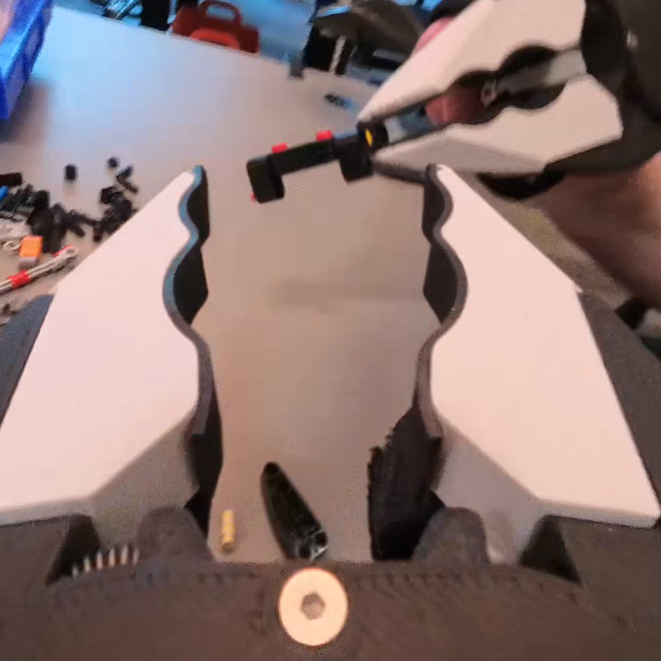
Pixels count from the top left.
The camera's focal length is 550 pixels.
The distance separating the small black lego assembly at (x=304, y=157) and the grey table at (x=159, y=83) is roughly 37.7cm.
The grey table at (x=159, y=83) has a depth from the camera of 46.3cm.
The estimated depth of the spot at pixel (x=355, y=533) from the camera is 24.0cm.
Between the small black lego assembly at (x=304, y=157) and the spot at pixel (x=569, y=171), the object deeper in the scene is the spot at pixel (x=569, y=171).
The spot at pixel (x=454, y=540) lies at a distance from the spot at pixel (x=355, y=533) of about 18.6cm.
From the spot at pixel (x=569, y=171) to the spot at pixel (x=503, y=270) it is 12.5cm.
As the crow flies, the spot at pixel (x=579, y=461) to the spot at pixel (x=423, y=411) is 1.9cm.
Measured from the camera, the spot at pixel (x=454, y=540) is 6.3cm away.
